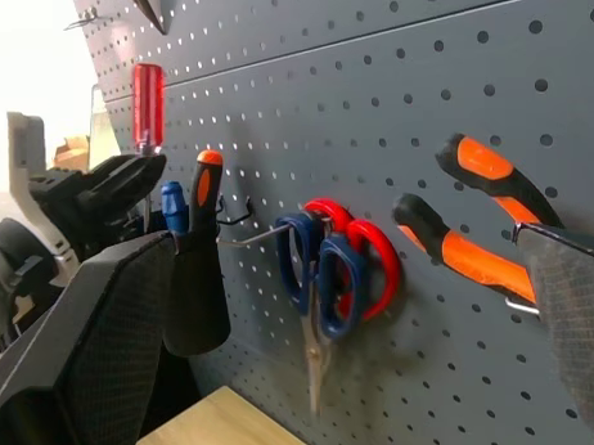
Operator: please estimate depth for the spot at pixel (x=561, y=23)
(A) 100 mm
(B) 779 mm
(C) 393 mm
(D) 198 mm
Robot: D
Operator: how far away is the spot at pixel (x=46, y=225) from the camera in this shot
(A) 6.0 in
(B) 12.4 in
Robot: B
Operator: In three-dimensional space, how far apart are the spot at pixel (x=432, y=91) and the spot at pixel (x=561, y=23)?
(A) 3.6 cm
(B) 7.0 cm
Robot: B
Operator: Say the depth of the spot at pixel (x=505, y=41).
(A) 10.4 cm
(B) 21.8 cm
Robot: B
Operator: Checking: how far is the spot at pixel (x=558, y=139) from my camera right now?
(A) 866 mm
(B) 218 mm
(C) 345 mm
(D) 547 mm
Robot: B
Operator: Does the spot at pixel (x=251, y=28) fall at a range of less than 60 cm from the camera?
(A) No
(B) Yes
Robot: B
